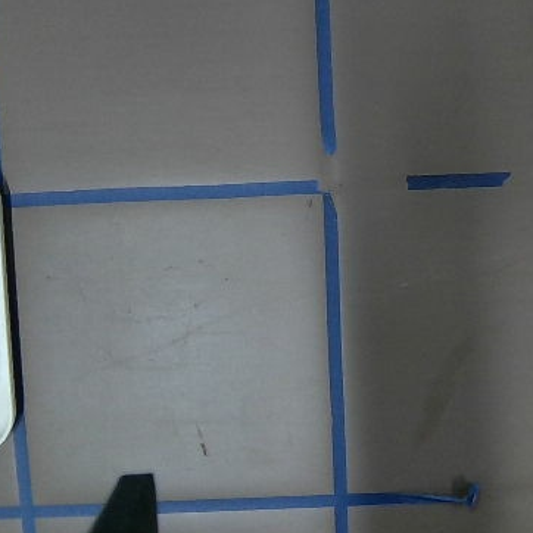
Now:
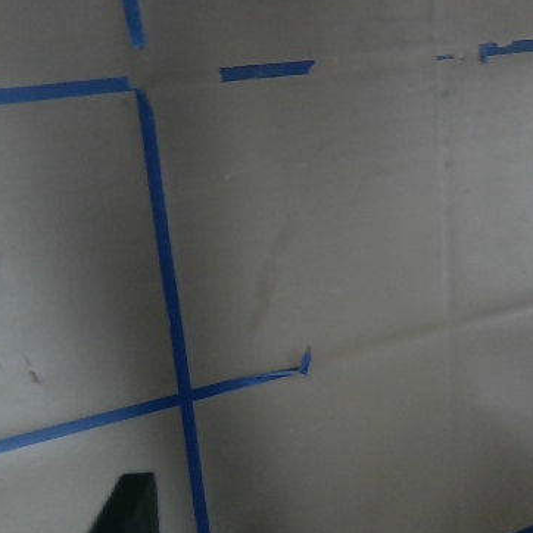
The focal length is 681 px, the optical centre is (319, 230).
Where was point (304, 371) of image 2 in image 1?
[468, 502]
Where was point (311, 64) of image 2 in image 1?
[506, 176]
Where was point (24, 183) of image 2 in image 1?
[215, 270]
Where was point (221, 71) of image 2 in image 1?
[408, 179]
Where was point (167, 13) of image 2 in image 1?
[360, 123]
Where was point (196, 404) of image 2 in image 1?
[350, 509]
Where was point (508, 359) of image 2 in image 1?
out of view
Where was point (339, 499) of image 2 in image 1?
out of view
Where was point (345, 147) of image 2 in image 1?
out of view
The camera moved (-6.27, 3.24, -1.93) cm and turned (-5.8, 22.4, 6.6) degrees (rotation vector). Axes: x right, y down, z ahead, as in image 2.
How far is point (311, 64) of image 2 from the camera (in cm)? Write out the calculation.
Match in image 1: (506, 176)
Lens distortion: small
Corrected for the turn = (506, 176) rotated by (5.8, -22.4, -6.6) degrees = (225, 102)
Parallax in x = 225 - 311 = -86 px
Pixels from centre = 225 - 319 = -94 px
Depth = (focal length × move right - pixels from centre × move ahead) / parallax = (681 × (-6.27) - (-94) × (-1.93)) / (-86) = (-4269.87 - 181.42) / (-86) = -4451.29 / (-86) = 51.8 cm
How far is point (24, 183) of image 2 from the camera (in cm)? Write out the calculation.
Match in image 1: (215, 270)
Lens distortion: small
Corrected for the turn = (215, 270) rotated by (5.8, -22.4, -6.6) degrees = (-88, 232)
Parallax in x = -88 - 24 = -112 px
Pixels from centre = -88 - 319 = -407 px
Depth = (focal length × move right - pixels from centre × move ahead) / parallax = (681 × (-6.27) - (-407) × (-1.93)) / (-112) = (-4269.87 - 785.51) / (-112) = -5055.38 / (-112) = 45.1 cm
